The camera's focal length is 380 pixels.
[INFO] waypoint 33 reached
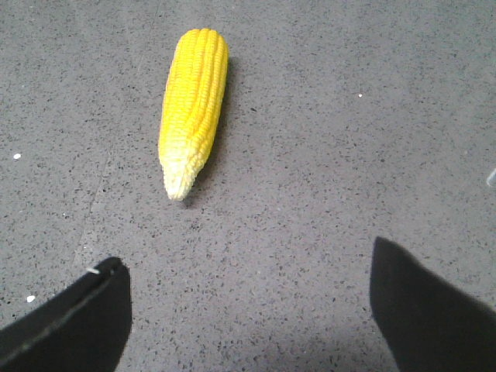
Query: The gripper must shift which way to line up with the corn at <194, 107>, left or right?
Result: Left.
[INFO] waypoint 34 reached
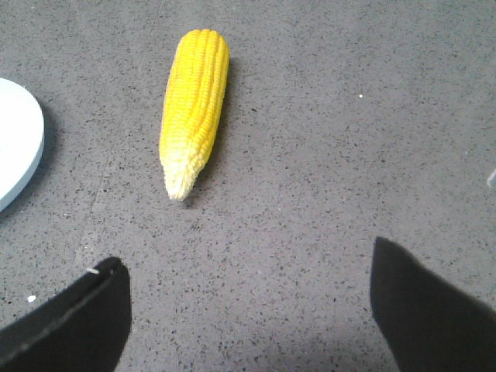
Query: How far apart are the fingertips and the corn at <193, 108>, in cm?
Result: Roughly 21.3 centimeters.
